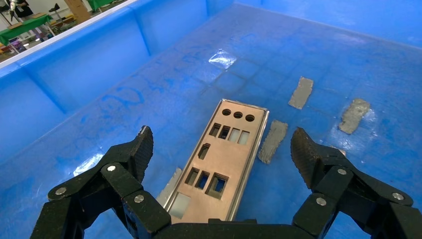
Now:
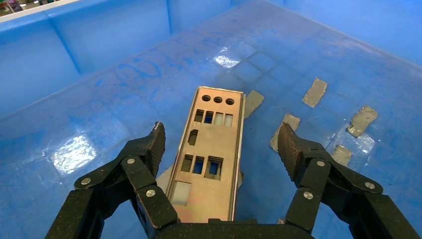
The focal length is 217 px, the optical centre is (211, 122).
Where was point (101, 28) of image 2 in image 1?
[77, 66]
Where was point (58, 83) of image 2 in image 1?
[44, 126]
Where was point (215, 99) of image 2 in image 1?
moved
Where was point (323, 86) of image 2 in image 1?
[309, 85]
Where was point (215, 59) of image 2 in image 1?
[196, 74]
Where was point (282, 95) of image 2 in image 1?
[268, 101]
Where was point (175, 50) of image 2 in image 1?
[156, 72]
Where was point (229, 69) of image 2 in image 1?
[211, 83]
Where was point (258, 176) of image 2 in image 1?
[248, 193]
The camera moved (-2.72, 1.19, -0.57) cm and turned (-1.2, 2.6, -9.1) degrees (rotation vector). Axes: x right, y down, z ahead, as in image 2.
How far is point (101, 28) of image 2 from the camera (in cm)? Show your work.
Match in image 1: (77, 66)
Lens distortion: small
With the camera's turn undone = (77, 66) rotated by (1.2, -2.6, 9.1) degrees = (74, 37)
Disparity in x = 74 - 101 = -27 px
Pixels from centre = 74 - 211 = -137 px
Depth = (focal length * move right - pixels from centre * move ahead) / disparity = (217 * (-2.72) - (-137) * (-0.57)) / (-27) = (-590.24 - 78.09) / (-27) = -668.33 / (-27) = 24.8 cm
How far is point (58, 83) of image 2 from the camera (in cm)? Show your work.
Match in image 1: (44, 126)
Lens distortion: small
With the camera's turn undone = (44, 126) rotated by (1.2, -2.6, 9.1) degrees = (29, 93)
Disparity in x = 29 - 58 = -29 px
Pixels from centre = 29 - 211 = -182 px
Depth = (focal length * move right - pixels from centre * move ahead) / disparity = (217 * (-2.72) - (-182) * (-0.57)) / (-29) = (-590.24 - 103.74) / (-29) = -693.98 / (-29) = 23.9 cm
